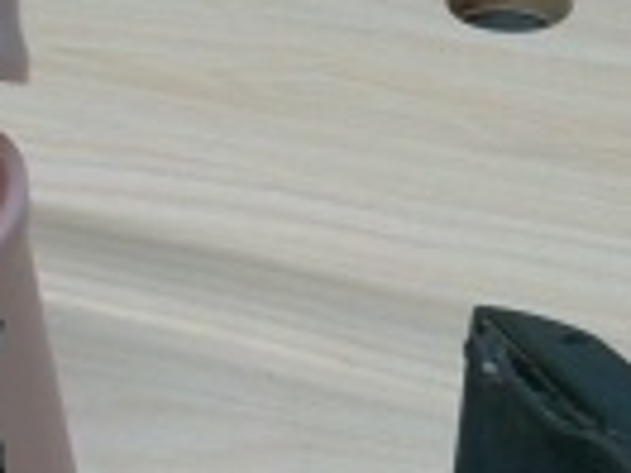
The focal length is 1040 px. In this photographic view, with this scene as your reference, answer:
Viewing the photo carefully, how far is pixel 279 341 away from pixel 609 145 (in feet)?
0.478

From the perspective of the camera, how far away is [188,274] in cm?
32.9

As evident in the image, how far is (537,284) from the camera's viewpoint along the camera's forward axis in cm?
32.8

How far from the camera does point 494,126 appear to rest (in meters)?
0.390

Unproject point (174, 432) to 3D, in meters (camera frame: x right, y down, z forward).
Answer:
(-0.039, 0.054, 0.280)

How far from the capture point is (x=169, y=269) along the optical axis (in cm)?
33.0

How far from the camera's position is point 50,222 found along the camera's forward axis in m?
0.349

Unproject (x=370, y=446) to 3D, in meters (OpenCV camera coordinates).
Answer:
(0.014, 0.056, 0.278)

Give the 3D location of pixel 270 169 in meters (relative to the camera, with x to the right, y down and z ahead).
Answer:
(-0.017, -0.023, 0.370)

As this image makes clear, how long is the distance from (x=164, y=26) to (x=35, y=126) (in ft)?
0.280

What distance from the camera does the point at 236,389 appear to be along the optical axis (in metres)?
0.292

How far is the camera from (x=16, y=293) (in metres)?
0.151

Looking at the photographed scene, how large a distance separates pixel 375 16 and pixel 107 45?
4.43 inches

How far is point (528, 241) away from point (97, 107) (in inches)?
6.64

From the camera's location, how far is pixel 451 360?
30.3cm

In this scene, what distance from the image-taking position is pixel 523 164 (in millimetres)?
373
